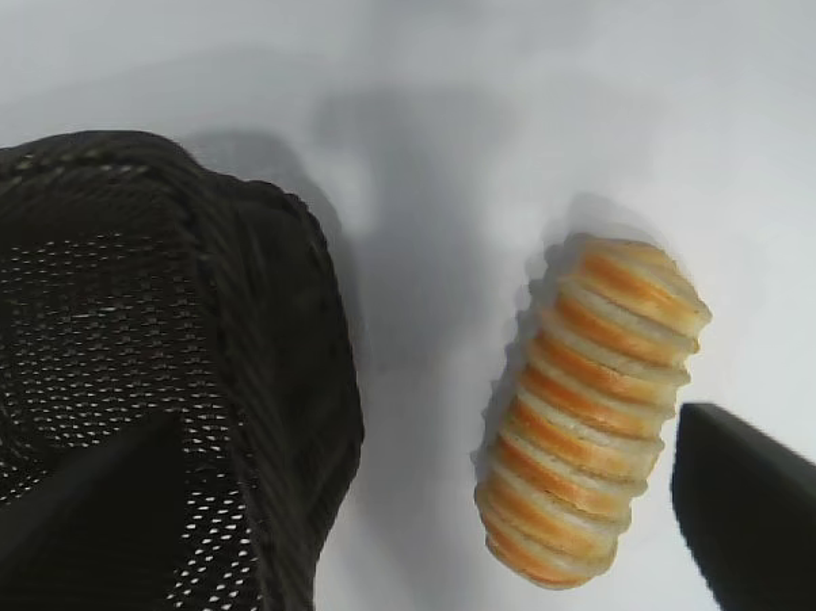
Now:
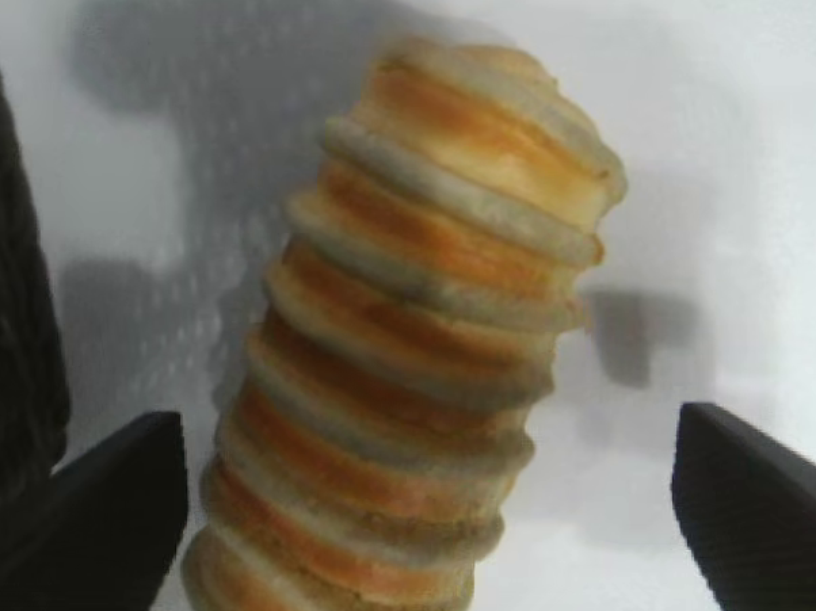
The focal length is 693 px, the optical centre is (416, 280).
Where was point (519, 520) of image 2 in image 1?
[657, 494]
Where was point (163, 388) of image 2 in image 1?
[456, 409]
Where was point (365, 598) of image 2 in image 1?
[577, 507]
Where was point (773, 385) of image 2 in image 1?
[801, 423]
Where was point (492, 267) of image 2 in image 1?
[642, 351]
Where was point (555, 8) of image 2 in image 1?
[678, 222]
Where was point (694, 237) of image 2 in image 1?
[755, 342]
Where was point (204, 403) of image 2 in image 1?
[478, 418]
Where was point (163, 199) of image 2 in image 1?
[463, 308]
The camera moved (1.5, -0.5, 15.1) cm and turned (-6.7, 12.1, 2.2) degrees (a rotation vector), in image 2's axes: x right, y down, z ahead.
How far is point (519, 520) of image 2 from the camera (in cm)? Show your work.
Match in image 1: (657, 494)
Lens distortion: small
With the camera's turn undone = (657, 494) rotated by (6.7, -12.1, -2.2) degrees = (504, 394)
Disparity in y = 394 - 520 = -126 px
Pixels from centre = 394 - 280 = 114 px
Depth = (focal length · move down - pixels from centre · move ahead) / disparity = (693 · (-0.5) - 114 · 15.1) / (-126) = (-346.5 - 1721.4) / (-126) = -2067.9 / (-126) = 16.4 cm
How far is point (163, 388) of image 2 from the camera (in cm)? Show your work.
Match in image 1: (456, 409)
Lens distortion: small
With the camera's turn undone = (456, 409) rotated by (6.7, -12.1, -2.2) degrees = (312, 328)
Disparity in x = 312 - 163 = 149 px
Pixels from centre = 312 - 416 = -104 px
Depth = (focal length · move right - pixels from centre · move ahead) / disparity = (693 · 1.5 - (-104) · 15.1) / 149 = (1039.5 - (-1570.4)) / 149 = 2609.9 / 149 = 17.5 cm
